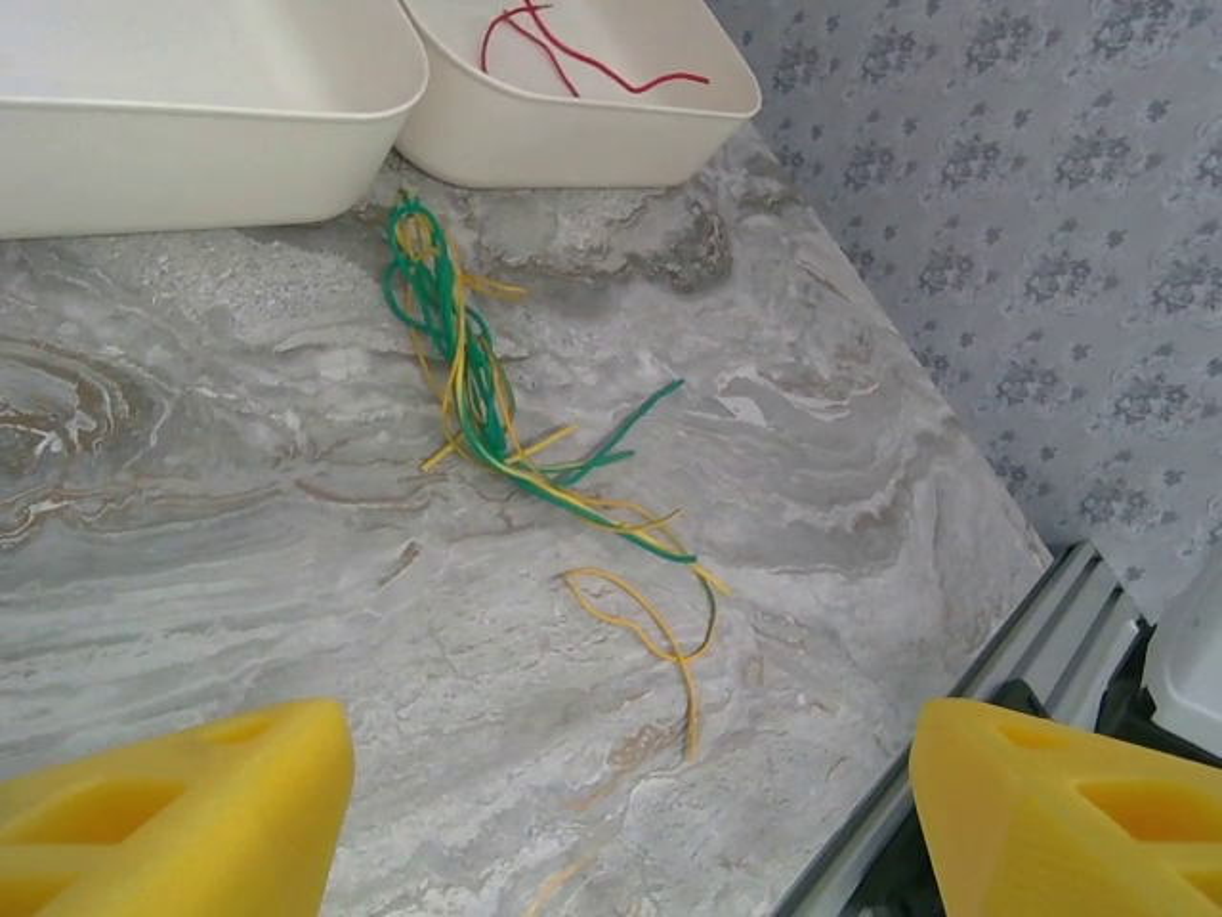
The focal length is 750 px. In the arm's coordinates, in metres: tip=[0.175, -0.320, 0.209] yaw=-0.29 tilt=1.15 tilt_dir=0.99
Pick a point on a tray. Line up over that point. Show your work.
Tray: pixel (155, 113)
Going straight down, the gripper lands at: (293, 881)
Error right in the image ~ -0.111 m
Error up in the image ~ 0.203 m
Image right, in the arm's axes = (cos(yaw), sin(yaw)) = (cos(-0.29), sin(-0.29)) = (0.958, -0.286)
Image up, in the arm's axes = (-sin(yaw), cos(yaw)) = (0.286, 0.958)
Move = error right * image right + error up * image up = -0.111 * (0.958, -0.286) + 0.203 * (0.286, 0.958) = (-0.048, 0.226) m
New position = tip + move = (0.175, -0.320) + (-0.048, 0.226) = (0.127, -0.094) m
Length of the move = sqrt((-0.048)**2 + 0.226**2) = 0.231 m
Lined up already (within 0.02 m)? 0.231 >= 0.02, so no
